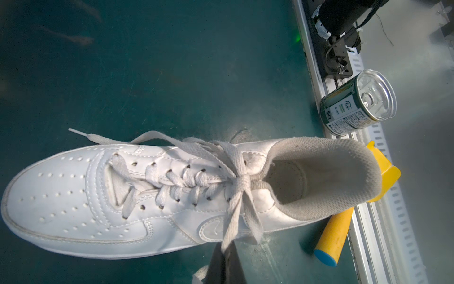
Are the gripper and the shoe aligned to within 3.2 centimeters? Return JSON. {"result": false}
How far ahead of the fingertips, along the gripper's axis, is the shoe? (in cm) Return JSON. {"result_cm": 2.7}
